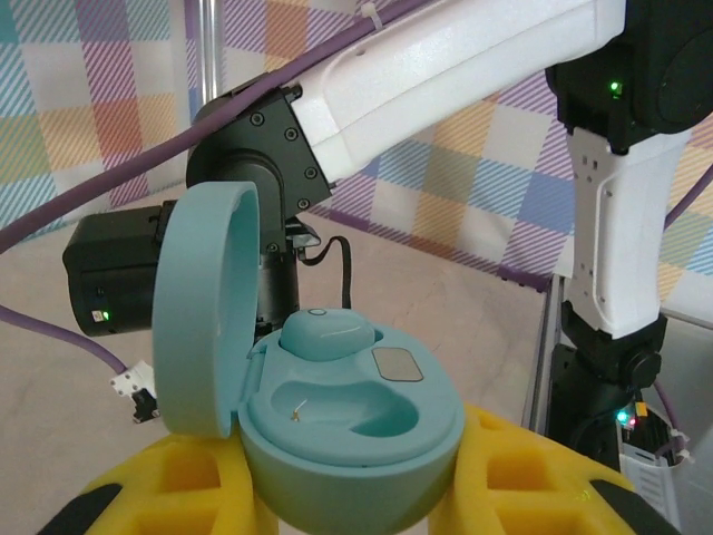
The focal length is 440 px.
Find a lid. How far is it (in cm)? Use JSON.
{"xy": [208, 262], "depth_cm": 5.3}
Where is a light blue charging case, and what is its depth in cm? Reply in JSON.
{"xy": [348, 409], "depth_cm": 7.7}
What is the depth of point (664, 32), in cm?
22.3
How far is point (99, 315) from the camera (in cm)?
23.7
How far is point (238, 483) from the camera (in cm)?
6.0
